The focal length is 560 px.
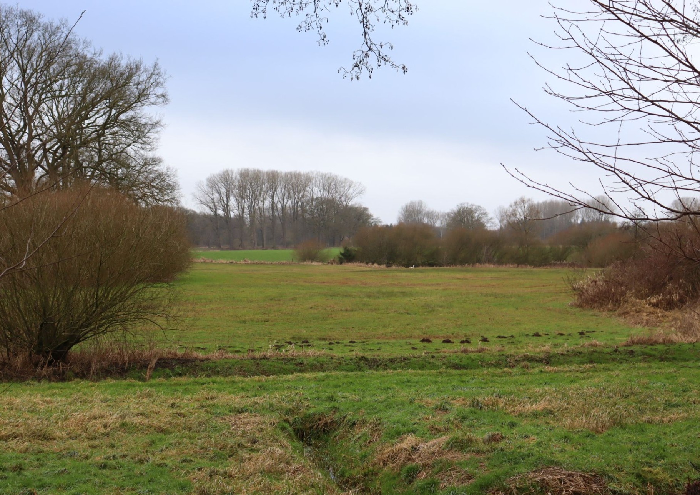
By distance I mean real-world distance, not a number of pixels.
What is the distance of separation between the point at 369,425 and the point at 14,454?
4.38 metres

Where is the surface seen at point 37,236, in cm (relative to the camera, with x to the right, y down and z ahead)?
(-645, -22, 1148)

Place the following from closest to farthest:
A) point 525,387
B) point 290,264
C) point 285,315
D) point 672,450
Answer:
1. point 672,450
2. point 525,387
3. point 285,315
4. point 290,264

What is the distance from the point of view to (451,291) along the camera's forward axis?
35.6 metres

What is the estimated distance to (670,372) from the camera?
10697 mm

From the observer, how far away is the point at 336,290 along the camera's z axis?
113 ft

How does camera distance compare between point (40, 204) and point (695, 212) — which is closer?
point (695, 212)

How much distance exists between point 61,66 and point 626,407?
98.1 ft

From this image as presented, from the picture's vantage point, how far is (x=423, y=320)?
23986 millimetres

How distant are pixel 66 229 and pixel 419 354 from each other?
875cm

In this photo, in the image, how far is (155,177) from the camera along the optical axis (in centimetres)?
3418

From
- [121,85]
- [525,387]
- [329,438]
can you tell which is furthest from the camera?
[121,85]

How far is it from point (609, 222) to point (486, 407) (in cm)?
4914

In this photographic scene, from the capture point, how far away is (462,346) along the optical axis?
1584cm

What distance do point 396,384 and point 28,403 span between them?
6.22 m

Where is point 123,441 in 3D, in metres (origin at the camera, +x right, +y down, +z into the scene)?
(-2.79, 2.39, 6.84)

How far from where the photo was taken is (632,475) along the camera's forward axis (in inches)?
221

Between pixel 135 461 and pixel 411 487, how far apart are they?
10.1 ft

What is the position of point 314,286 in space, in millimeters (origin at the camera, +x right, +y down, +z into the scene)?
(-2383, 2622, 37541)

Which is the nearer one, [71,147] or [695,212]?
[695,212]

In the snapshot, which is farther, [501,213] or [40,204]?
[501,213]

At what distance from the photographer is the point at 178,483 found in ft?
18.7

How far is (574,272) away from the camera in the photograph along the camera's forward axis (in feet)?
139
